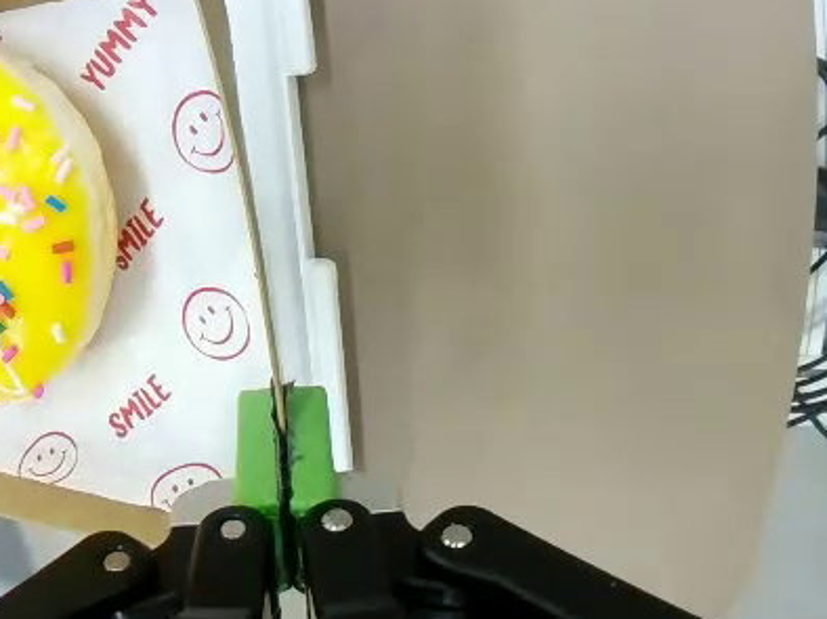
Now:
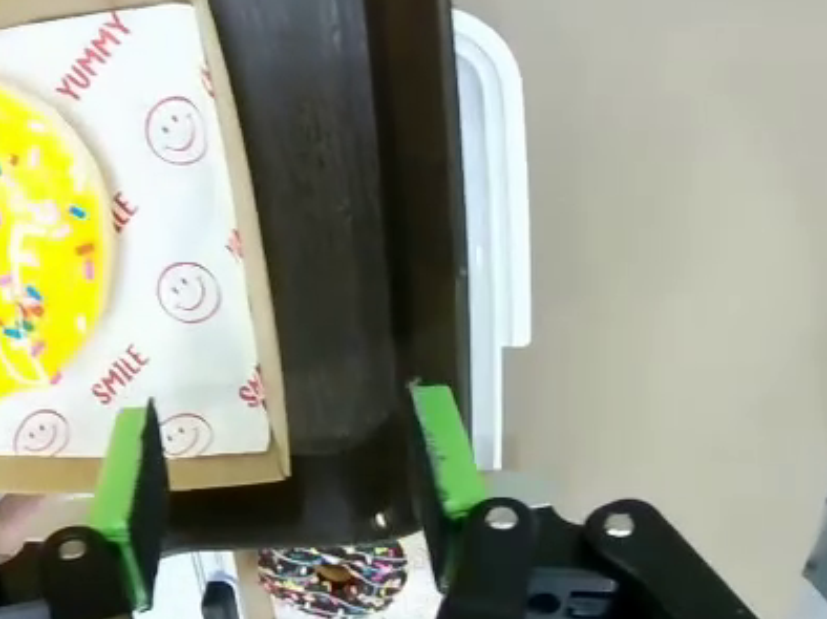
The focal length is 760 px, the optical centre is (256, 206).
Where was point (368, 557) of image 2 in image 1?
hidden
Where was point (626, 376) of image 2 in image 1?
[459, 141]
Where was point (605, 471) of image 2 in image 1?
[450, 269]
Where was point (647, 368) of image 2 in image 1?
[484, 133]
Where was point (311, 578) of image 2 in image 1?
hidden
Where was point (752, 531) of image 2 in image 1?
[674, 415]
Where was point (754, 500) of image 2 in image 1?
[670, 363]
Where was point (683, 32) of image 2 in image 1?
out of view
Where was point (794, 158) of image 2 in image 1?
out of view
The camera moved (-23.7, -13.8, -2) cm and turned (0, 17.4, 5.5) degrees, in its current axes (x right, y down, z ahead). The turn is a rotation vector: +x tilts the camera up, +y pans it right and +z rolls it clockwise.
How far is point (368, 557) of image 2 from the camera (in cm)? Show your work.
In image 1: hidden, so can't triangulate
Estimated depth ≈ 41.3 cm
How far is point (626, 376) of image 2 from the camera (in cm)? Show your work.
In image 1: (459, 141)
Lens distortion: too large to triangulate
Estimated depth ≈ 40.7 cm
